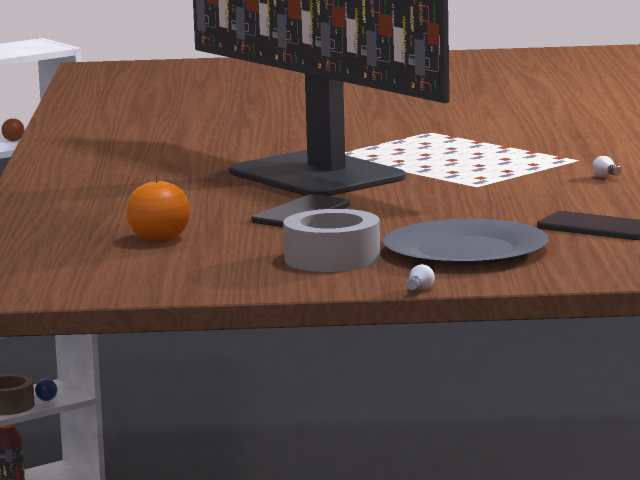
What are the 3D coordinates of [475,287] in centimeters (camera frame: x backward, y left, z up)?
(-257.6, -17.8, -5.4)

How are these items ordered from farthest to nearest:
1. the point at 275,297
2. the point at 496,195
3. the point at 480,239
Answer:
1. the point at 496,195
2. the point at 480,239
3. the point at 275,297

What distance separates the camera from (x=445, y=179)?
3096 mm

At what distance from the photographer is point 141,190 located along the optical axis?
9.167 ft

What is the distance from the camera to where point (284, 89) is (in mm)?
3760

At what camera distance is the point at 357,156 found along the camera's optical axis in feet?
10.666

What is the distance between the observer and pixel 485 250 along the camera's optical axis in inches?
106.90

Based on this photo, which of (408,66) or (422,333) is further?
(422,333)

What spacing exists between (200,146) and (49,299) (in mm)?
808

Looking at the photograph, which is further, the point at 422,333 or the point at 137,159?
the point at 422,333

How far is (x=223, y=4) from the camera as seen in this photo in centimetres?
324.1

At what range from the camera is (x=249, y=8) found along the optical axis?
319.1 centimetres

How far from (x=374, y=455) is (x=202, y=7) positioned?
1.455 metres

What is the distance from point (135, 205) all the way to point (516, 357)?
7.883 feet

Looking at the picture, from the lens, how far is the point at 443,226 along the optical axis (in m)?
2.802

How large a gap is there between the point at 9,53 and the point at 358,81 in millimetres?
1265

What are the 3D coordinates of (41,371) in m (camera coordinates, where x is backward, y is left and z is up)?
(-5.075, 0.629, -0.297)

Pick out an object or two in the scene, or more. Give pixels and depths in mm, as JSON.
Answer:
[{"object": "monitor", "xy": [330, 58], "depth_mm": 3060}]
